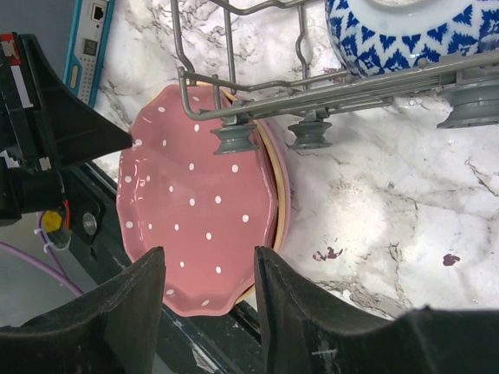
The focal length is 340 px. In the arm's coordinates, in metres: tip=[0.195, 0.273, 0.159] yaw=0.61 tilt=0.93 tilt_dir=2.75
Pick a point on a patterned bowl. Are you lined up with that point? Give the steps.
Patterned bowl: pixel (380, 36)
Going straight down, the gripper lands at: (327, 214)
Offset right in the picture ≈ 0.046 m
Offset up in the picture ≈ 0.107 m
Picture right, in the arm's axes = (cos(yaw), sin(yaw)) = (cos(0.61), sin(0.61)) = (0.820, 0.573)
Picture up, in the arm's axes = (-sin(yaw), cos(yaw)) = (-0.573, 0.820)
Move = offset right × picture right + offset up × picture up = 0.046 × (0.820, 0.573) + 0.107 × (-0.573, 0.820) = (-0.024, 0.114) m
Goal = tip + move = (0.195, 0.273) + (-0.024, 0.114) = (0.171, 0.387) m
Distance to move = √((-0.024)² + 0.114²) = 0.116 m
Lined up (within 0.02 m)? 0.116 ≥ 0.02, so no
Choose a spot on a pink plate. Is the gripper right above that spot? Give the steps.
Pink plate: pixel (203, 205)
Going straight down, the gripper lands at: (327, 214)
Offset right in the picture ≈ -0.097 m
Offset up in the picture ≈ 0.006 m
Picture right, in the arm's axes = (cos(yaw), sin(yaw)) = (cos(0.61), sin(0.61)) = (0.820, 0.573)
Picture up, in the arm's axes = (-sin(yaw), cos(yaw)) = (-0.573, 0.820)
Move = offset right × picture right + offset up × picture up = -0.097 × (0.820, 0.573) + 0.006 × (-0.573, 0.820) = (-0.083, -0.051) m
Goal = tip + move = (0.195, 0.273) + (-0.083, -0.051) = (0.112, 0.222) m
Distance to move = √((-0.083)² + (-0.051)²) = 0.097 m
Lined up (within 0.02 m)? 0.097 ≥ 0.02, so no
